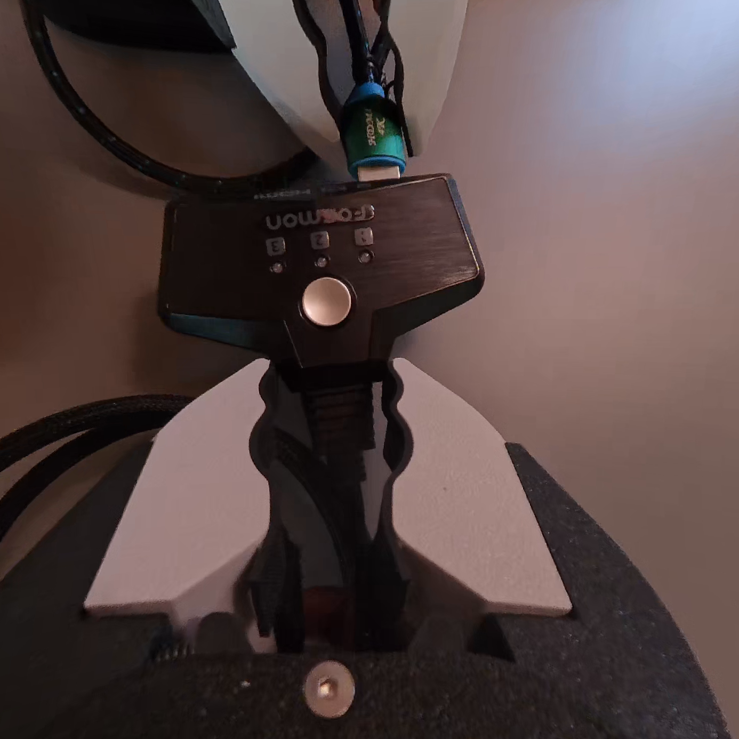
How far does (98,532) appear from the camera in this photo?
0.223 feet

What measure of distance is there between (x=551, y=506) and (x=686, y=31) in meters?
0.238

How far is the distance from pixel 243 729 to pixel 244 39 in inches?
6.62

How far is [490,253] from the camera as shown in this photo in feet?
0.595

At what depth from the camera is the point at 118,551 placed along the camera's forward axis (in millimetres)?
65

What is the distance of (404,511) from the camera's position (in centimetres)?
7.7

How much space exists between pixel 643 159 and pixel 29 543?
286 millimetres

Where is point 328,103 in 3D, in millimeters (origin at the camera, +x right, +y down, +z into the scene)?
(-15, -89, 151)

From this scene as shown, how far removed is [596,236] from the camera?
18.7 centimetres

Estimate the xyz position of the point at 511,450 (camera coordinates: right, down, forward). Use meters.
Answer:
(0.030, 0.018, 0.095)

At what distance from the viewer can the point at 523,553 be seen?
7.2 cm

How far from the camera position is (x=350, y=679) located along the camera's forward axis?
0.049 m

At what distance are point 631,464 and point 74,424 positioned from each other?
7.67 inches

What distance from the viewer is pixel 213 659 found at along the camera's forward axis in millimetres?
49

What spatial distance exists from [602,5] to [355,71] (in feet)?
0.417

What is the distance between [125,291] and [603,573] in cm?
17.5

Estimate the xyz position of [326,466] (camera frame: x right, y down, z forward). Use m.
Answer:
(-0.015, 0.032, 0.136)

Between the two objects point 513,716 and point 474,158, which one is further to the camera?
point 474,158

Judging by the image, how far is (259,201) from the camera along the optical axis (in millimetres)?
130
